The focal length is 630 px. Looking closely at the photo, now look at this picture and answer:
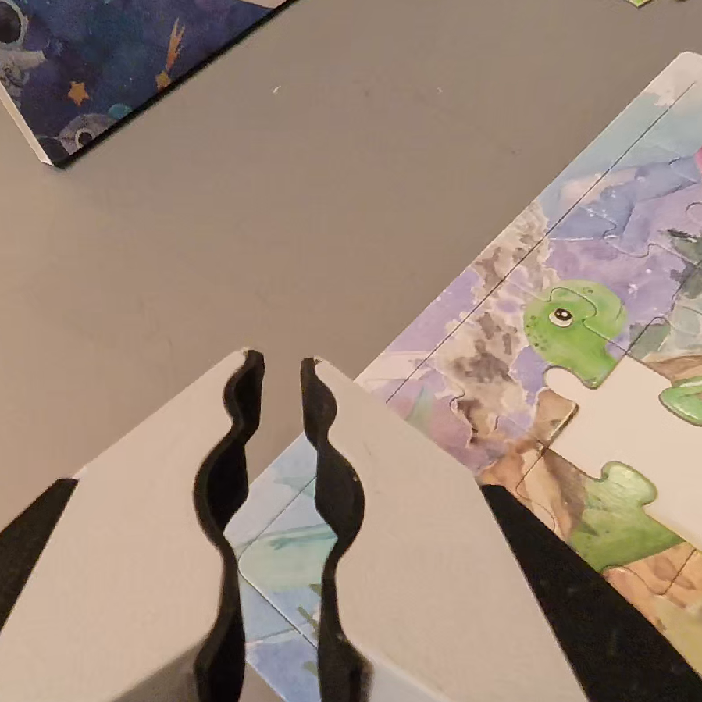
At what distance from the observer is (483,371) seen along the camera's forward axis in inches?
8.34

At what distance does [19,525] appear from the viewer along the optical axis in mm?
81

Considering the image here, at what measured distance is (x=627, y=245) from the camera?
0.24 meters

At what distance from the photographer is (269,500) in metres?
0.18

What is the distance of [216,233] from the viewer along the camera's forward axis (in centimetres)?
24.5

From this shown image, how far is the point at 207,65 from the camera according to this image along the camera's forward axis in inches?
11.80

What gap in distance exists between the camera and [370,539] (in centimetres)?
8.4

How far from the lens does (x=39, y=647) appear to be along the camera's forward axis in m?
0.06
